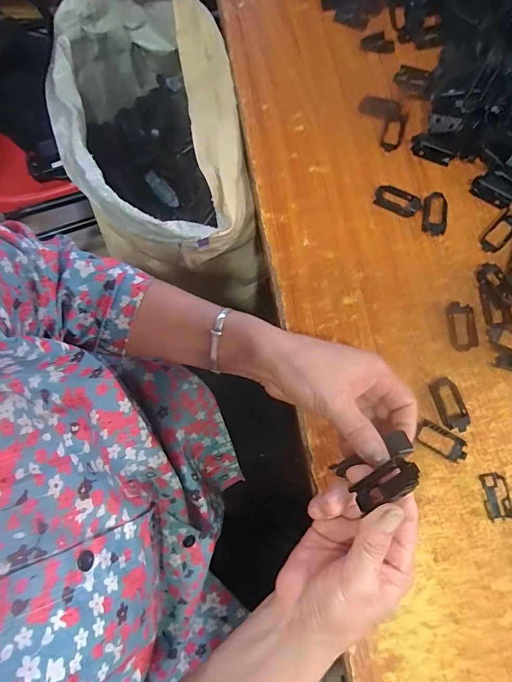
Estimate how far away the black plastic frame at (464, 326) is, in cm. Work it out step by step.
Edge pixels: (457, 301), (465, 351)
Real size ≈ 5.0 cm
Apparent size = √((465 - 457)² + (351 - 301)²) = 51 px
Focal length ≈ 410 px
Distance from the camera = focal length × real size / apparent size = 410 × 5.0 / 51 = 40.2 cm
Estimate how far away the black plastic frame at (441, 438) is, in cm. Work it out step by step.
Edge pixels: (417, 427), (466, 456)
Real size ≈ 5.3 cm
Apparent size = √((466 - 417)² + (456 - 427)²) = 57 px
Distance from the camera = focal length × real size / apparent size = 410 × 5.3 / 57 = 38.1 cm
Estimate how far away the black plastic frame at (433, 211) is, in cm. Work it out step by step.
Edge pixels: (435, 192), (434, 236)
Real size ≈ 4.8 cm
Apparent size = √((435 - 434)² + (236 - 192)²) = 44 px
Distance from the camera = focal length × real size / apparent size = 410 × 4.8 / 44 = 44.7 cm
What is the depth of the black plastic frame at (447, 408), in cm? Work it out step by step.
Edge pixels: (438, 377), (461, 433)
Real size ≈ 5.6 cm
Apparent size = √((461 - 438)² + (433 - 377)²) = 61 px
Distance from the camera = focal length × real size / apparent size = 410 × 5.6 / 61 = 37.6 cm
